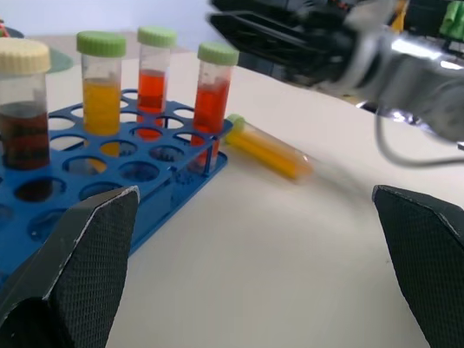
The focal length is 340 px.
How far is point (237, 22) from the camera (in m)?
0.26
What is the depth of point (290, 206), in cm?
31.5
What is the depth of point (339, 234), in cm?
28.8
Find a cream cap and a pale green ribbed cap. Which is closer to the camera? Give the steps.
Cream cap: pixel (9, 55), depth ~ 18.0 cm
Pale green ribbed cap: pixel (160, 37), depth ~ 30.1 cm
Depths: 18.0 < 30.1
Closer to the camera: cream cap
